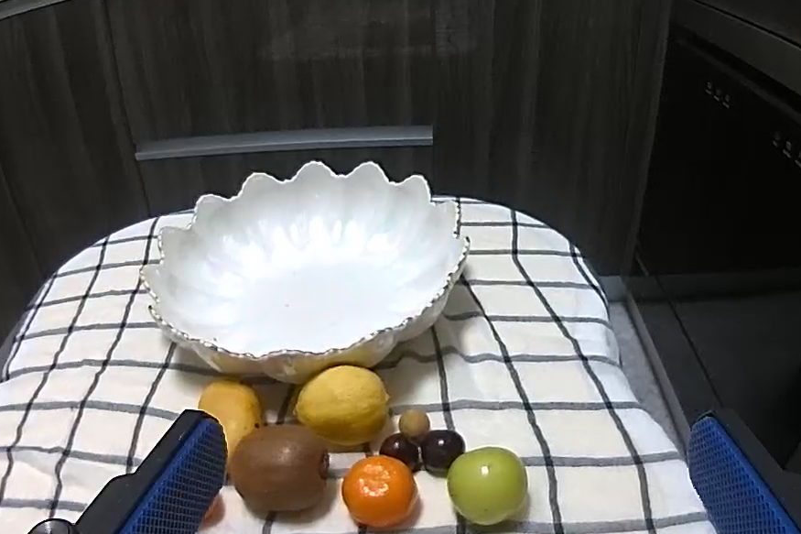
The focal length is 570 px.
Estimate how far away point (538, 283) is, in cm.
53.2
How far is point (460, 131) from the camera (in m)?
0.995
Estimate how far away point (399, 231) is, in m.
0.560
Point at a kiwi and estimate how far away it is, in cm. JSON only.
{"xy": [281, 468], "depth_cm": 30.7}
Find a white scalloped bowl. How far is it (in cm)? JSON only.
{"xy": [300, 267], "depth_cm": 54.0}
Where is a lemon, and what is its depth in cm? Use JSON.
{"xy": [342, 403], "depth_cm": 35.2}
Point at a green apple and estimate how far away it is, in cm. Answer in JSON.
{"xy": [487, 484], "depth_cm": 30.6}
